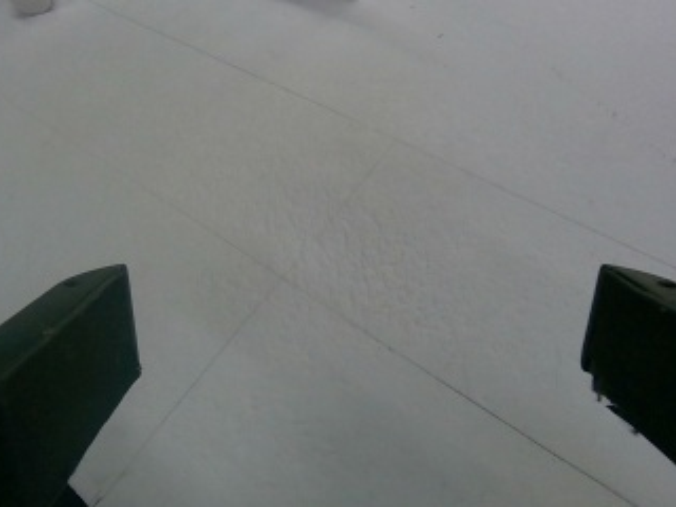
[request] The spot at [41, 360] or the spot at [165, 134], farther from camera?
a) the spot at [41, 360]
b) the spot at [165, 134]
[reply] b) the spot at [165, 134]
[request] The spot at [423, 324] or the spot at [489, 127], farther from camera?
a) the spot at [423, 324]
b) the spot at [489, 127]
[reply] b) the spot at [489, 127]
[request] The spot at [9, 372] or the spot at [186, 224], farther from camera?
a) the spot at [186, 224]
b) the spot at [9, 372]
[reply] a) the spot at [186, 224]
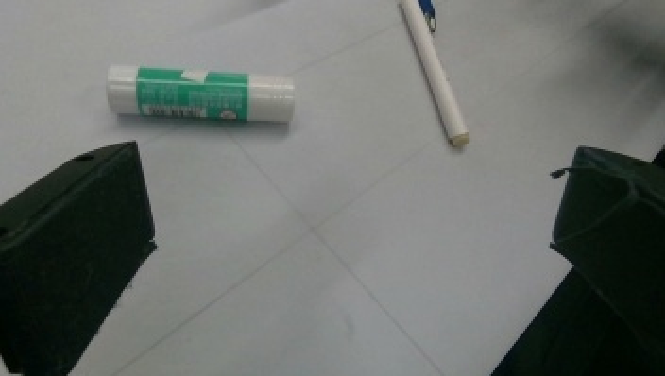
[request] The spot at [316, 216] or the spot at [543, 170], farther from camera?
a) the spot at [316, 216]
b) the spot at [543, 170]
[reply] b) the spot at [543, 170]
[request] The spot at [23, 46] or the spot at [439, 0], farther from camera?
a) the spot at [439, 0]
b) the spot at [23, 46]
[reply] a) the spot at [439, 0]
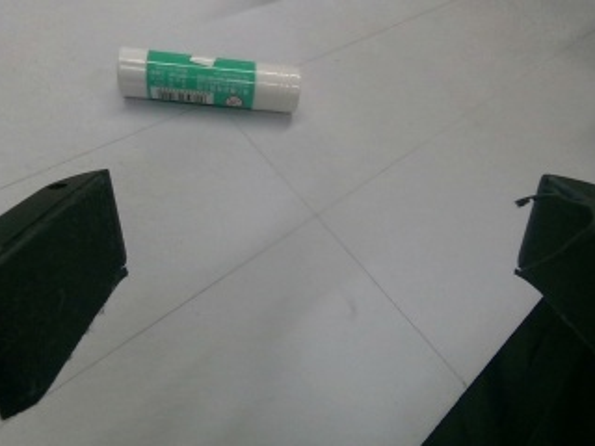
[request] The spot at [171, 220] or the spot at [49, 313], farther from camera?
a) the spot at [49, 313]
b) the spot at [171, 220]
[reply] b) the spot at [171, 220]
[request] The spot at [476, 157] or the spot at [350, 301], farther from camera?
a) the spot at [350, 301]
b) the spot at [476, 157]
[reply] b) the spot at [476, 157]
